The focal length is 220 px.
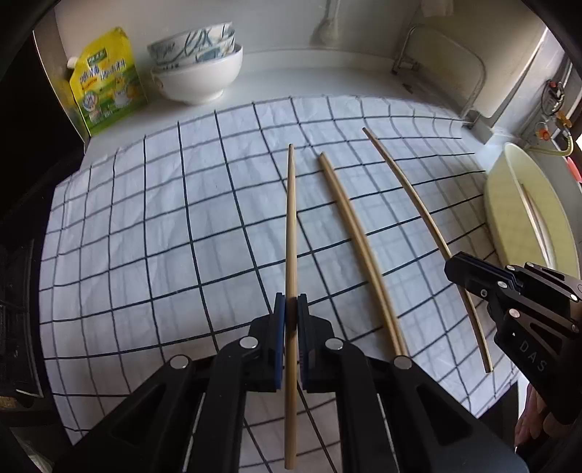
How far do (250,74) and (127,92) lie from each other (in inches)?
8.77

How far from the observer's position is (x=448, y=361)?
148 millimetres

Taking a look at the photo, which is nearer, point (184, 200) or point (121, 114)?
point (184, 200)

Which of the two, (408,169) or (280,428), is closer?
(280,428)

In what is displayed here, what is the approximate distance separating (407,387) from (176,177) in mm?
245

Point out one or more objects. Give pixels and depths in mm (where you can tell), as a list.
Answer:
- yellow pouch (106, 80)
- checked cloth (146, 237): 177 mm
- single chopstick (290, 226): 149 mm

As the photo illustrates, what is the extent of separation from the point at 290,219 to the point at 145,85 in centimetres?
36.1

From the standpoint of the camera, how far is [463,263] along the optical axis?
0.385ft

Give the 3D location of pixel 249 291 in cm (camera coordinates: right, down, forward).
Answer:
(-3.1, 3.6, 16.6)

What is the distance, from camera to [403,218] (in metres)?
0.204

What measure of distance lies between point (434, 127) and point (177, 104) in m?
0.420

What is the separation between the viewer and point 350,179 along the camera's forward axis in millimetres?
218

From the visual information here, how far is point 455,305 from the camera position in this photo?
17.0cm

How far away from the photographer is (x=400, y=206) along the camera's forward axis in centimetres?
20.9

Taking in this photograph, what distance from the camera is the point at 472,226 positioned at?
210 mm

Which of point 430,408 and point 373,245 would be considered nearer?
point 430,408

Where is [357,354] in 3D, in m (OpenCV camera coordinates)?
(0.023, 0.038, 0.068)

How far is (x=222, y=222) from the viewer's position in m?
0.187
